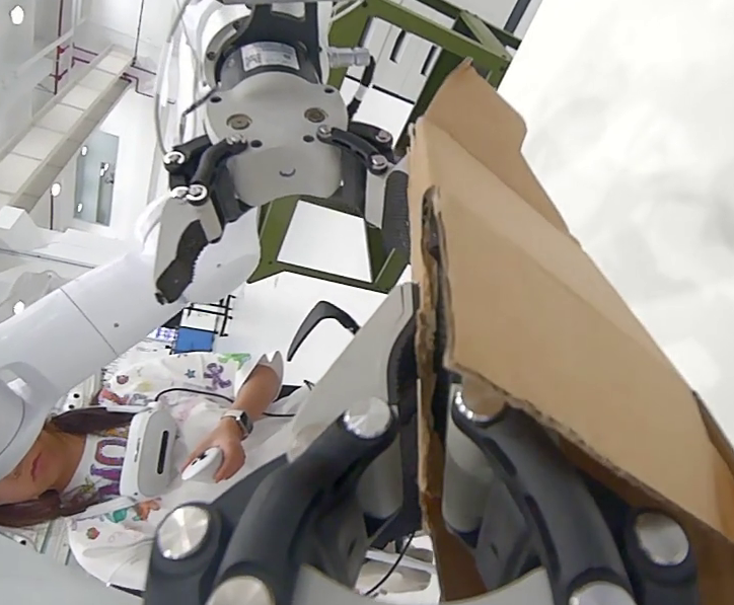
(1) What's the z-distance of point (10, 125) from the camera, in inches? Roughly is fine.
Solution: 234 inches
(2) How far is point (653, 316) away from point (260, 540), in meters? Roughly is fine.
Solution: 0.33 meters
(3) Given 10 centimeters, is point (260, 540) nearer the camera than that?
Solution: yes
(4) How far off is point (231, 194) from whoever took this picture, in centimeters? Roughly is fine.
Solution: 26 centimeters
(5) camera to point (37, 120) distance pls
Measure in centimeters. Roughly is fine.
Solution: 609 centimeters
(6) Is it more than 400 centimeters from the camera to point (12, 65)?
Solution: yes
